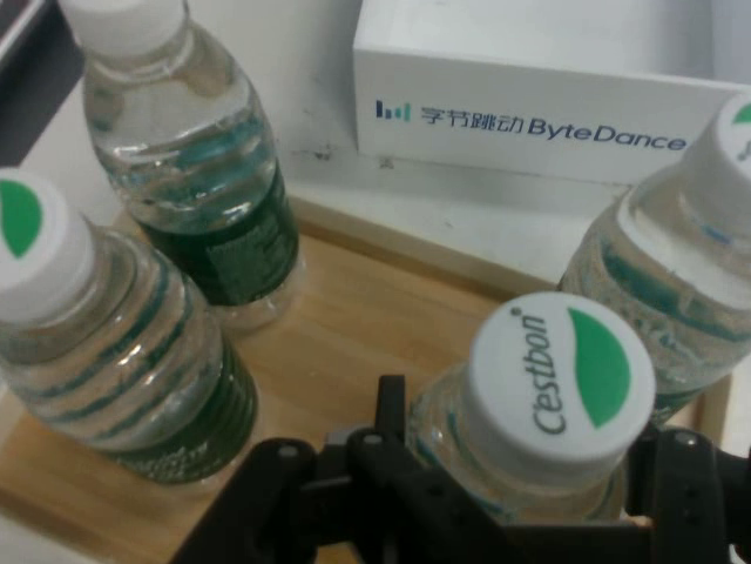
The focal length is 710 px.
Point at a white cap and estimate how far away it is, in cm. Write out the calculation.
Location: (45, 235)
Edge pixels: (47, 182), (47, 316)
Span in the image = 316 - 182 = 134 px
True span ~ 3.0 cm
Depth = focal length * true span / span in the image = 710 * 3.0 / 134 = 15.9 cm
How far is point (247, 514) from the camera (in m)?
0.11
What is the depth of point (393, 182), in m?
0.38
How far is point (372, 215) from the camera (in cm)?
37.5
